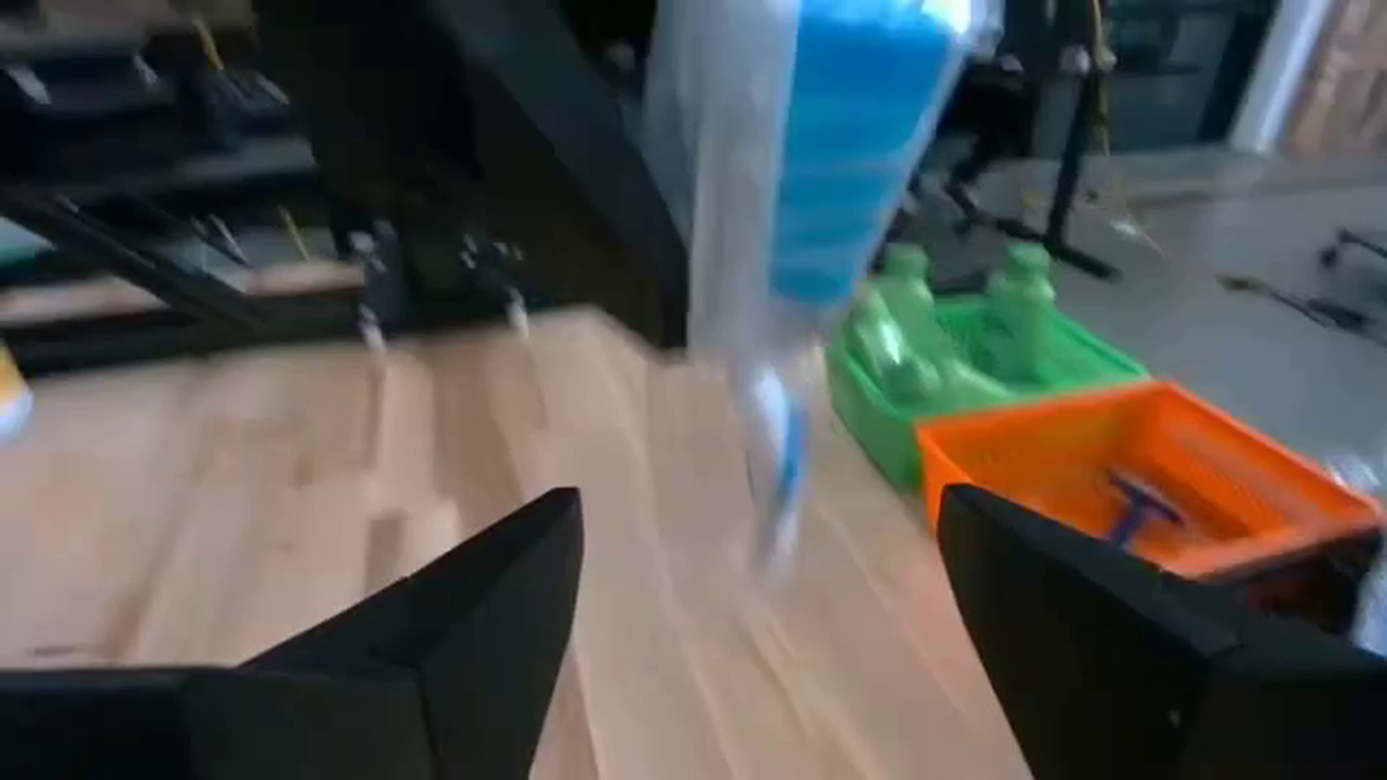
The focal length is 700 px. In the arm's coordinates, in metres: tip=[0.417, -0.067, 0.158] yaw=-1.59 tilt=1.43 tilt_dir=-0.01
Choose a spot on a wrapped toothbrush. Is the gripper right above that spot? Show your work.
Wrapped toothbrush: at (824, 150)
Spot straight below the gripper: (775, 507)
Error right in the image: about 0.001 m
Error up in the image: about -0.029 m (measured parallel to the ground, though from here the point appears above the landing spot)
Image right, in the arm's axes = (cos(yaw), sin(yaw)) = (cos(-1.59), sin(-1.59)) = (-0.019, -1.000)
Image up, in the arm's axes = (-sin(yaw), cos(yaw)) = (1.000, -0.019)
Move = error right * image right + error up * image up = 0.001 * (-0.019, -1.000) + (-0.029) * (1.000, -0.019) = (-0.029, 0.000) m
Goal = tip + move = (0.417, -0.067) + (-0.029, 0.000) = (0.388, -0.067) m
Distance to move = sqrt((-0.029)^2 + 0.000^2) = 0.029 m
Lined up (within 0.02 m)? 0.029 >= 0.02, so no
